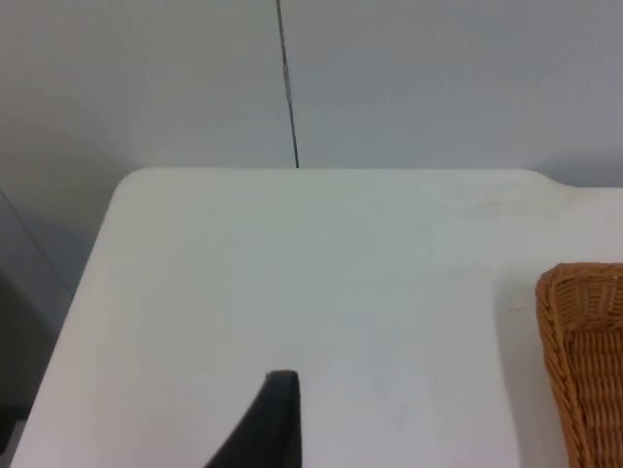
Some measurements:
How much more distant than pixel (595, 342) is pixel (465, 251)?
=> ~8.6 cm.
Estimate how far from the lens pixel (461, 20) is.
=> ~56.9 cm.
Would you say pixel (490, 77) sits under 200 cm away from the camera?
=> Yep.
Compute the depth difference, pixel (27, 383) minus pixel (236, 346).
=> ~61.6 cm.
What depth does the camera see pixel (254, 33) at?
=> ~58.8 cm.
